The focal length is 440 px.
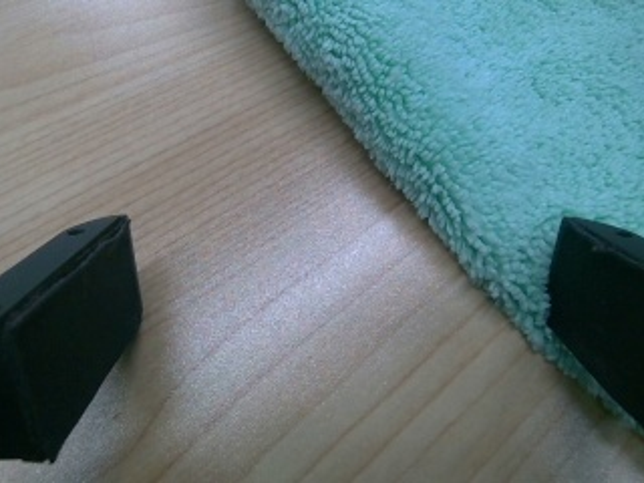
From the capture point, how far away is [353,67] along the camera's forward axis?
0.099 m

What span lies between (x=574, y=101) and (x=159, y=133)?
106 mm

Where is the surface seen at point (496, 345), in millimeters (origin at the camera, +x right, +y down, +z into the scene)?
(38, 23, 97)

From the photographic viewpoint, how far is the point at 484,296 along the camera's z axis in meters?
0.101

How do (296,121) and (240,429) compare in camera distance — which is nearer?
(240,429)

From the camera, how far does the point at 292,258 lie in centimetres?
10.3

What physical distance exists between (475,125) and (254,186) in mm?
54

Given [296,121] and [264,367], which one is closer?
[264,367]

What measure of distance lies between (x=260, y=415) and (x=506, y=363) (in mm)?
54

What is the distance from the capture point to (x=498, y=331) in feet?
0.322

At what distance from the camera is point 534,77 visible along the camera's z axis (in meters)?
0.111

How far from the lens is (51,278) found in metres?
0.064

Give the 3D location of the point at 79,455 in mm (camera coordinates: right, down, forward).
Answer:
(-48, 42, 84)

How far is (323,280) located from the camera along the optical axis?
101 mm

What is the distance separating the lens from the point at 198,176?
4.37 inches

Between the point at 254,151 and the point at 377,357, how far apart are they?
0.060 metres

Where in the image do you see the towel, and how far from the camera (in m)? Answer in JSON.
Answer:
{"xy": [542, 101], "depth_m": 0.107}

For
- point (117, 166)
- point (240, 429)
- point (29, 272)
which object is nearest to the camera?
point (29, 272)
